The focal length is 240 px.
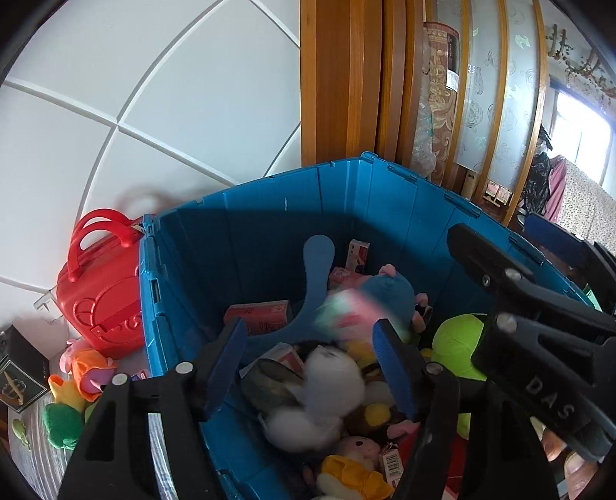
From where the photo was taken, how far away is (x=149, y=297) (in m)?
0.161

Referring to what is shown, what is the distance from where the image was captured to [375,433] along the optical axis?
199mm

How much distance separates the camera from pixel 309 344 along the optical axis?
1.156 feet

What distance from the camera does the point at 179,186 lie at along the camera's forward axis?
0.471 m

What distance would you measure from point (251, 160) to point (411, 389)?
2.012 ft

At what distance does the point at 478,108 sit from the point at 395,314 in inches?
48.49

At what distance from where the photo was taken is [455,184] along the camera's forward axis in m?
1.182

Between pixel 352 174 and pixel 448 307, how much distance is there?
0.978 ft

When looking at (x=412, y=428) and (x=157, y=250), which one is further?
(x=157, y=250)

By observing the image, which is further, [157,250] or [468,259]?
[157,250]

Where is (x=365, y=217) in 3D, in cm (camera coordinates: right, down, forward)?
(11.8, -8.4, 46.0)

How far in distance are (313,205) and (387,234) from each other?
0.148 metres

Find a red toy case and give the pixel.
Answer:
(100,285)

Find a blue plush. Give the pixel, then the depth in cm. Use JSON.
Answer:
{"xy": [389, 292], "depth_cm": 32.9}

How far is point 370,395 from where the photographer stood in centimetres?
24.3

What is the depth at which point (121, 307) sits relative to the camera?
336mm

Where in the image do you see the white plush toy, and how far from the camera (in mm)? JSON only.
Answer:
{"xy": [327, 389], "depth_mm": 236}

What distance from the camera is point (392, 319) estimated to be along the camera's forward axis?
31.8 cm

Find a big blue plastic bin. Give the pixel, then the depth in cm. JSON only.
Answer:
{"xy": [270, 231], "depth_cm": 38.8}

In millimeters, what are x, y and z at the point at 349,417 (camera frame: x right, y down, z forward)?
(49, 179, 221)

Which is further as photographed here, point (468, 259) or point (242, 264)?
point (242, 264)
